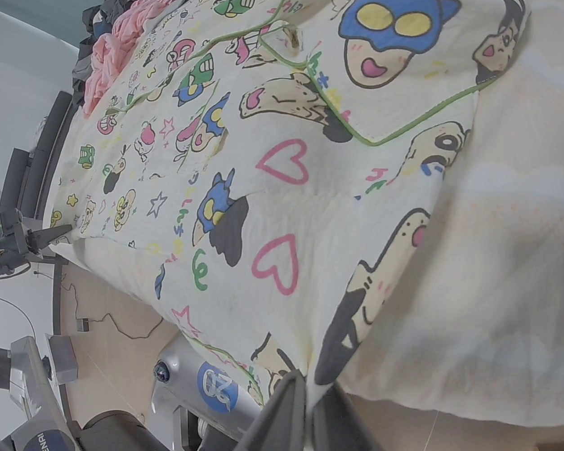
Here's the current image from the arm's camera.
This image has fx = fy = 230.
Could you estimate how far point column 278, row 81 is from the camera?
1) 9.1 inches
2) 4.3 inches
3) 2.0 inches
2
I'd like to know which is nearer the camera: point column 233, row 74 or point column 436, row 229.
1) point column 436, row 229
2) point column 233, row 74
1
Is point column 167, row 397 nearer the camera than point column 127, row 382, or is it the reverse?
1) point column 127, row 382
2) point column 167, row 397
2
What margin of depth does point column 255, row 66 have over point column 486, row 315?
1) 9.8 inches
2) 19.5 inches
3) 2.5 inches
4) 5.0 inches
3
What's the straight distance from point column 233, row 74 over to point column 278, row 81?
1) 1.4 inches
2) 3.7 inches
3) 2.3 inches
2
